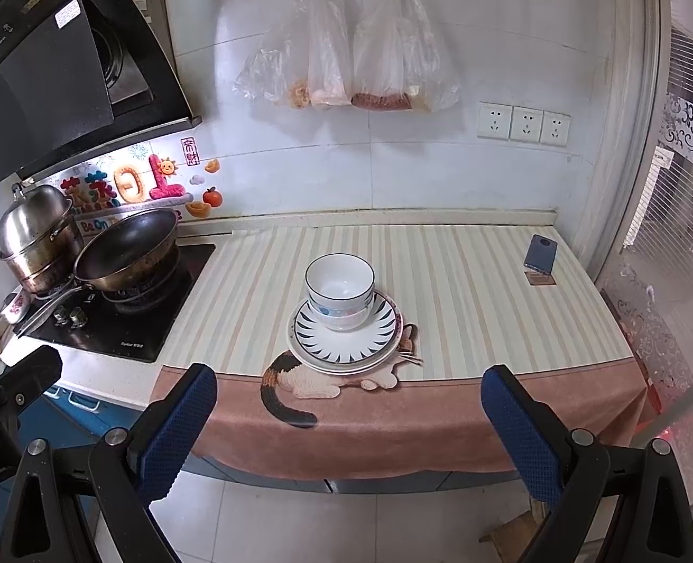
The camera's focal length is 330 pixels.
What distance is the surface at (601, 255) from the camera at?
70.2 cm
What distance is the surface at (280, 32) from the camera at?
50.2 cm
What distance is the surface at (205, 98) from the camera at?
65.6 cm
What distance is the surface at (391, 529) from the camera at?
90.3 cm
